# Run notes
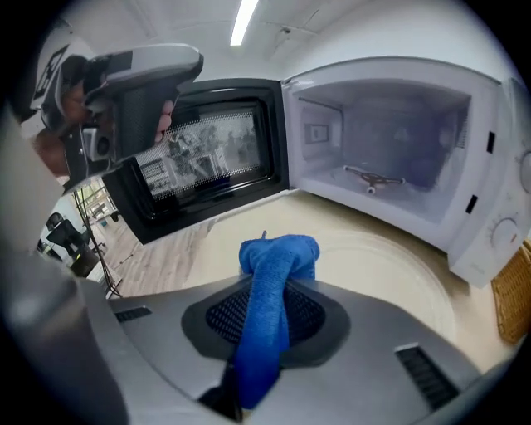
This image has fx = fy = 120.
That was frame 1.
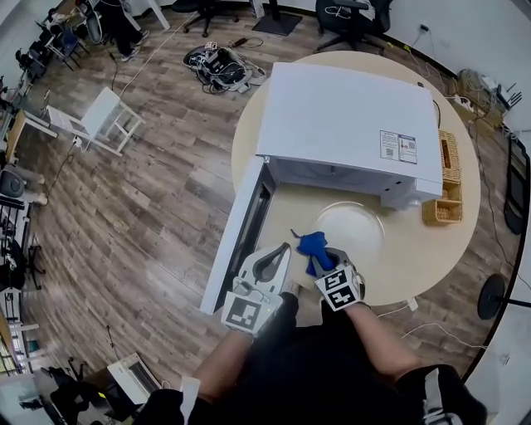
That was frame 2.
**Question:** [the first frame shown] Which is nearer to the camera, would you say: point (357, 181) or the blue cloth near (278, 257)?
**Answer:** blue cloth near (278, 257)

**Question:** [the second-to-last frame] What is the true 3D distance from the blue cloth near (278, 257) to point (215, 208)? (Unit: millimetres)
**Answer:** 185

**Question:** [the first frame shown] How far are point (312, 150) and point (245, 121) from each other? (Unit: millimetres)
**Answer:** 196

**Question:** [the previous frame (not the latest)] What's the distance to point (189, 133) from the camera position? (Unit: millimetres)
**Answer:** 167

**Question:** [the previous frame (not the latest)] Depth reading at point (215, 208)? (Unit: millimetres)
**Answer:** 234

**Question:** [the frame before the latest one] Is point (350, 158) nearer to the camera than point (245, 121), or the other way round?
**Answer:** point (245, 121)

